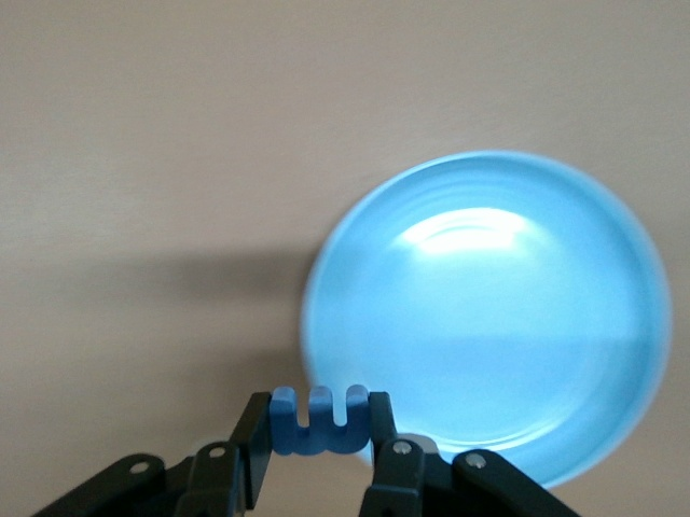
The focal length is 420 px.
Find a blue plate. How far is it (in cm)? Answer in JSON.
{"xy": [490, 291], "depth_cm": 24.4}
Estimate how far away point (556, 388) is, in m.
0.245
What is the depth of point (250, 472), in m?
0.123
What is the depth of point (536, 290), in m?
0.243
